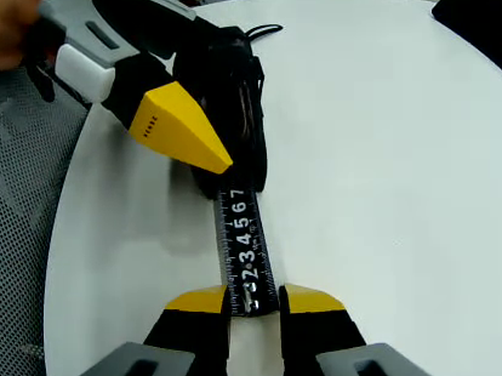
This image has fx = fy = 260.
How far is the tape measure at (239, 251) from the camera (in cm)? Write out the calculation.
Actual span ~ 2.3 cm
Opposite edges: (221, 256), (265, 246)
Apparent span = sqrt((265 - 221)**2 + (256 - 246)**2) = 45 px
Distance from the camera = focal length * actual span / apparent span = 260 * 2.3 / 45 = 13.3 cm
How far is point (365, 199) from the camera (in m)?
0.152
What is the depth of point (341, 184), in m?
0.161
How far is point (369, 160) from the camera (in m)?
0.170
